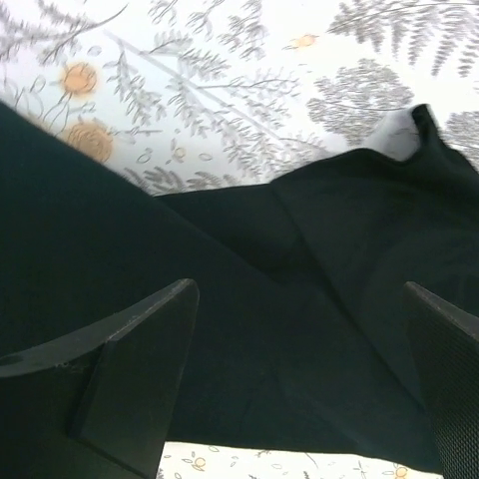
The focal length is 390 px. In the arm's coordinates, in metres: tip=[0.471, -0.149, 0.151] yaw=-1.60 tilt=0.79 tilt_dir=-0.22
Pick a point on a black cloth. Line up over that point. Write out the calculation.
Black cloth: pixel (301, 259)
Spot straight below the gripper: (264, 251)
Offset right in the image ≈ 0.026 m
Offset up in the image ≈ -0.006 m
Image right, in the arm's axes = (cos(yaw), sin(yaw)) = (cos(-1.60), sin(-1.60)) = (-0.029, -1.000)
Image up, in the arm's axes = (-sin(yaw), cos(yaw)) = (1.000, -0.029)
Move = offset right * image right + offset up * image up = 0.026 * (-0.029, -1.000) + (-0.006) * (1.000, -0.029) = (-0.007, -0.026) m
Goal = tip + move = (0.471, -0.149) + (-0.007, -0.026) = (0.464, -0.175) m
Length of the move = sqrt((-0.007)^2 + (-0.026)^2) = 0.027 m
Lined up before moving (within 0.02 m)? 0.027 >= 0.02, so no
